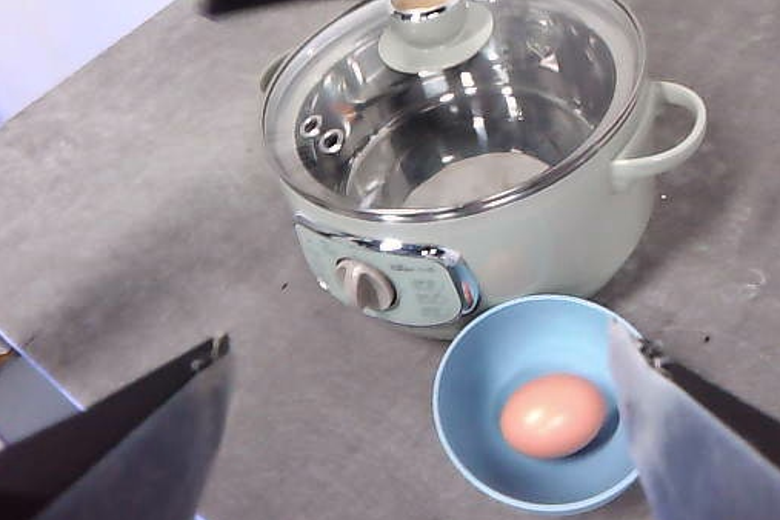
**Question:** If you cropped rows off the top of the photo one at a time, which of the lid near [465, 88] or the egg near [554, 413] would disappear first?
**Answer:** the lid

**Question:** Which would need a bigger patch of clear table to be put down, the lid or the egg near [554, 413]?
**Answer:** the lid

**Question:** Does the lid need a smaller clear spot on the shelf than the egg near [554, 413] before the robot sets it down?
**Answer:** no

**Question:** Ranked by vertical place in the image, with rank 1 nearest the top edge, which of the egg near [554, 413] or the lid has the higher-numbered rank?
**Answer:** the egg

